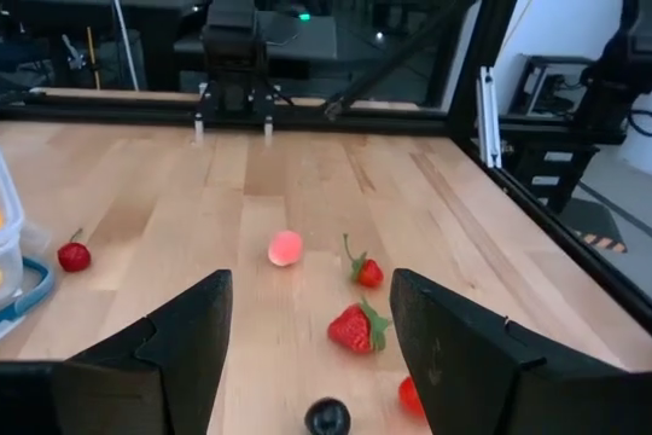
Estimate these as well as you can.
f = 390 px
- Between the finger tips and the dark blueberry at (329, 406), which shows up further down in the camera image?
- The dark blueberry at (329, 406).
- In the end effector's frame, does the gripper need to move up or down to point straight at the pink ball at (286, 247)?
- Down.
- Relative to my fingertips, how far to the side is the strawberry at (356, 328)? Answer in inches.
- Right by 1.8 inches.
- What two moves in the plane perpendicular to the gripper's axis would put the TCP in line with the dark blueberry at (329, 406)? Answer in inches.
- Right by 0.8 inches; down by 4.6 inches.
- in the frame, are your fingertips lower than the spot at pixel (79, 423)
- No.
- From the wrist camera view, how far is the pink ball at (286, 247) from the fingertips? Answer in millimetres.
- 232 millimetres.
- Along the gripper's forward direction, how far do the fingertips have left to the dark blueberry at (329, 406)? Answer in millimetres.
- 73 millimetres.
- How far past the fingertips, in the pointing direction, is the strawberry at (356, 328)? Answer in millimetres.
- 130 millimetres.
